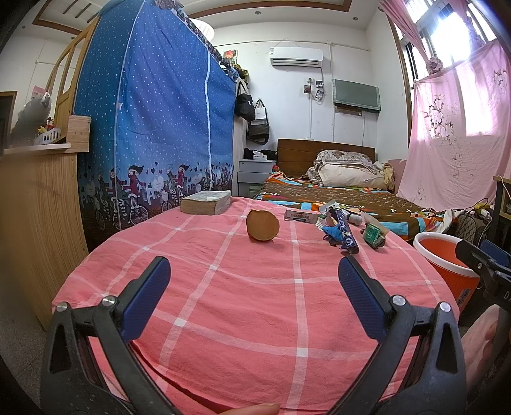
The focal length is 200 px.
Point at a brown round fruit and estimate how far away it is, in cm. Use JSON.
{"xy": [263, 225], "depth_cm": 30.2}
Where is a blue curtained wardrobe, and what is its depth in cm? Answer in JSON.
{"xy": [144, 128], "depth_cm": 73.1}
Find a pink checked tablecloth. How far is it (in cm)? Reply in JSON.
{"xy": [255, 303], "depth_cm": 18.1}
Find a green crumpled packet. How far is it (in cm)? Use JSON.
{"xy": [373, 235], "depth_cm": 29.2}
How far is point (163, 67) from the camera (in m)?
0.750
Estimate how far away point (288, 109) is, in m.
2.584
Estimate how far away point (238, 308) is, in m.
0.171
